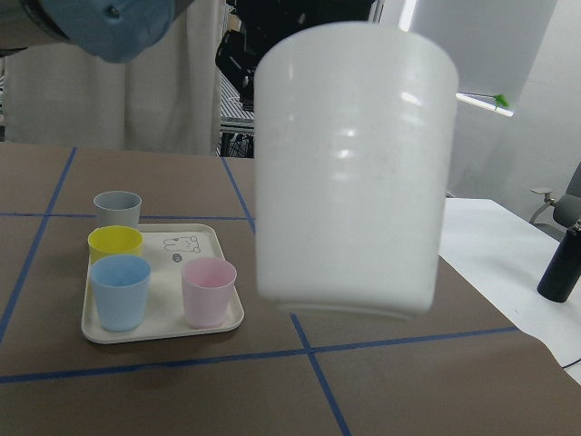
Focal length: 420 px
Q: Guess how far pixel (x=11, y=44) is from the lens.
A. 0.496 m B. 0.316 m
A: B
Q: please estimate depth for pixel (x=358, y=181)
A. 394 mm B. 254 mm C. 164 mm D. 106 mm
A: C
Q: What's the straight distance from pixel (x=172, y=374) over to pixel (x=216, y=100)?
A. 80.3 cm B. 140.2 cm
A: B
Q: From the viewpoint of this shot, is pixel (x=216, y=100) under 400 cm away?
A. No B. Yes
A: B
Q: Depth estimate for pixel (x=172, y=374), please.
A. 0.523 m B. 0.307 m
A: A
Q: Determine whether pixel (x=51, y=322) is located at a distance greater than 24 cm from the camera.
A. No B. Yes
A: B
